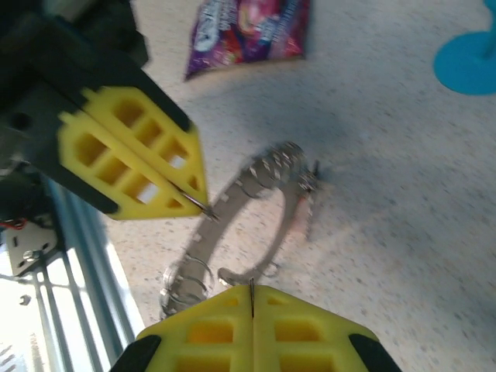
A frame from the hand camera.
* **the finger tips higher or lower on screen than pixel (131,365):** Higher.
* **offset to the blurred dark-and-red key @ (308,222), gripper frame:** 5.3 cm to the right / 7.8 cm down / 16.9 cm forward.
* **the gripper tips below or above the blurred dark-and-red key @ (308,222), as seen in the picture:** Below.
